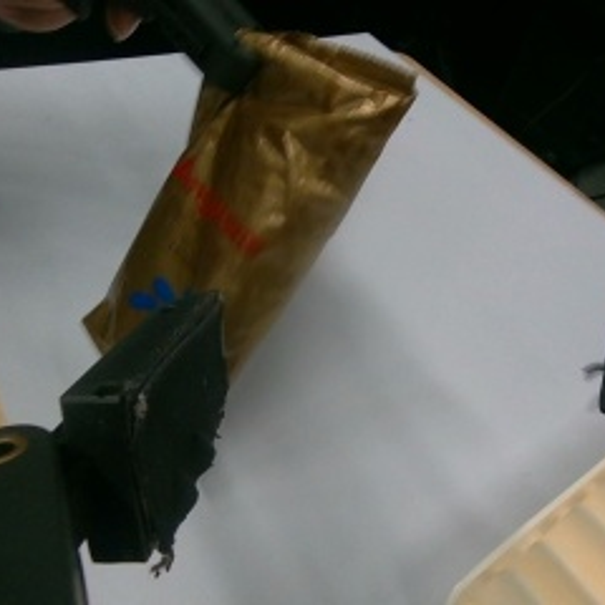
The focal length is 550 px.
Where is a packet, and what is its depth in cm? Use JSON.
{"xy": [255, 190], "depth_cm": 21.1}
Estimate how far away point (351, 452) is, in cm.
30.6
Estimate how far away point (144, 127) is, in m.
0.466
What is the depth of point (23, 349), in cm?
30.9
